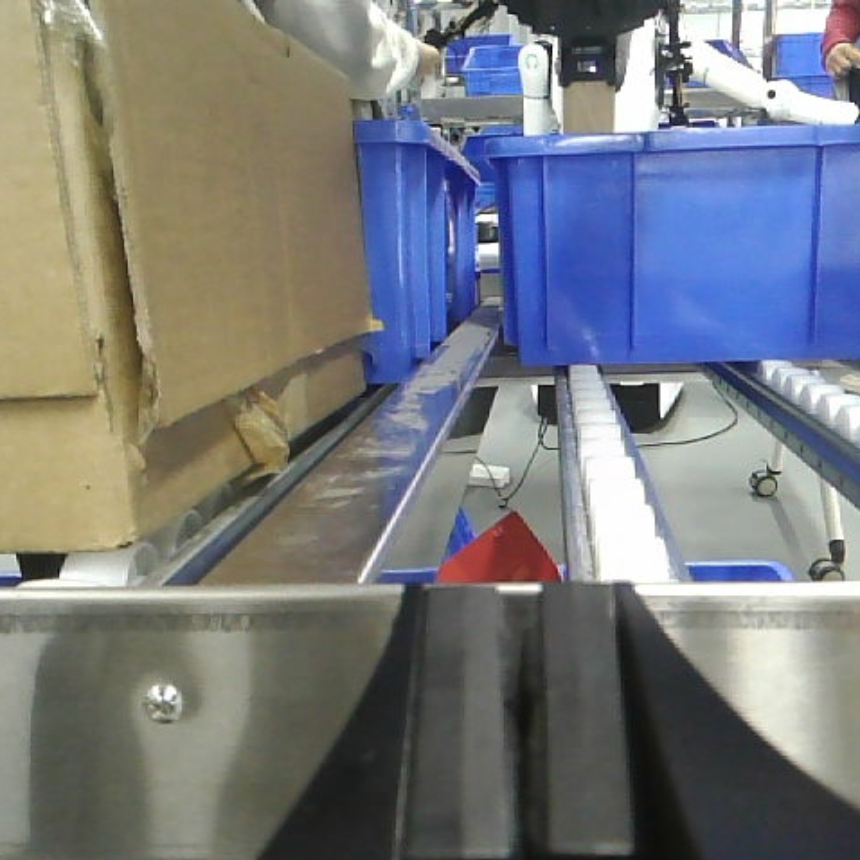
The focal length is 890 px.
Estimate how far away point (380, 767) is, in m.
0.079
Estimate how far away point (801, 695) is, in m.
0.201
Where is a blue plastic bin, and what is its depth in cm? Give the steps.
Pixel: (767, 241)
Endpoints: (728, 129), (734, 358)
Span in the image = sqrt((734 - 728)^2 + (358 - 129)^2) = 229 px
Real span: about 17.1 cm
Distance from the camera = focal length * real span / span in the image = 890 * 17.1 / 229 = 66.5 cm
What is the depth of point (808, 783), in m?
0.073
